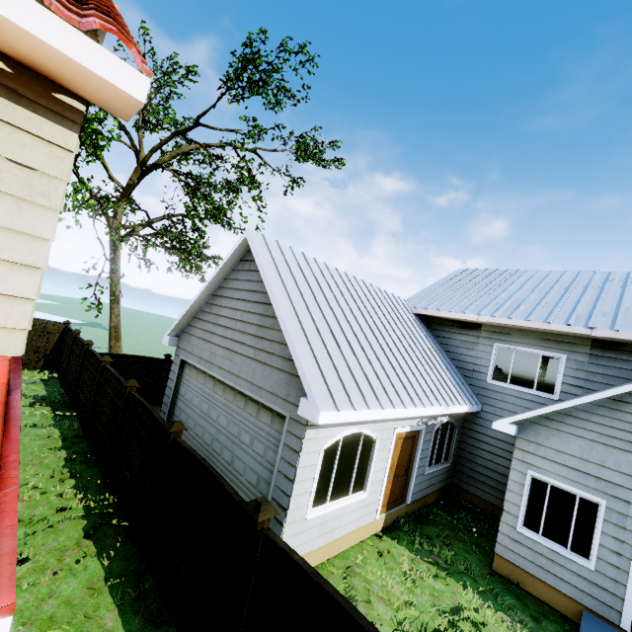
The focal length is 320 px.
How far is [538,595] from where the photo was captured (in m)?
6.80

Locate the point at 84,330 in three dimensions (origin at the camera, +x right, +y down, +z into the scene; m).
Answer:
(-22.40, 1.38, 30.56)

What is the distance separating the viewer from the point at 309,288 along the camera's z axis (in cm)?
775

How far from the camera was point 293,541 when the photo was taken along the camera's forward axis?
5.70 metres

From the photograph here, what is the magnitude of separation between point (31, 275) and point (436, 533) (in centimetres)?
1023

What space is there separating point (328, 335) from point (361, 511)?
411 centimetres

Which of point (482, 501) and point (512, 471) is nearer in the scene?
point (512, 471)

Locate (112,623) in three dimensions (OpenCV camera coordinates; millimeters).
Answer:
(-2851, 4301, 4418)

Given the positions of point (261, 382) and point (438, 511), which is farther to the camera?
point (438, 511)

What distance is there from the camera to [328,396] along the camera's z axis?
5.44m

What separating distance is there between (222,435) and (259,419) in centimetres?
144

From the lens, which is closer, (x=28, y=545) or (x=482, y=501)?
(x=28, y=545)

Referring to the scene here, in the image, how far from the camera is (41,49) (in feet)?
7.05

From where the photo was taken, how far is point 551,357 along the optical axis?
9.86 meters

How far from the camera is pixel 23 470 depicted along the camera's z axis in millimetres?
7270

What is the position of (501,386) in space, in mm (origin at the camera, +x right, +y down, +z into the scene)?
(6216, 2371, 10609)

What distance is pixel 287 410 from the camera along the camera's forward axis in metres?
5.94

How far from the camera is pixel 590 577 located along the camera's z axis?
6.32m

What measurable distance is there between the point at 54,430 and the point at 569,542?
44.3ft

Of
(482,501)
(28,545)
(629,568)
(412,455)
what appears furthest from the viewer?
(482,501)

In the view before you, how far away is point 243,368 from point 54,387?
35.6 feet

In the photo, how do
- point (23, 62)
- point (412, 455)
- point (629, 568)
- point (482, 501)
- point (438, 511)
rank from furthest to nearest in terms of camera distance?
point (482, 501)
point (438, 511)
point (412, 455)
point (629, 568)
point (23, 62)

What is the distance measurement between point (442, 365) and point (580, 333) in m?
3.86
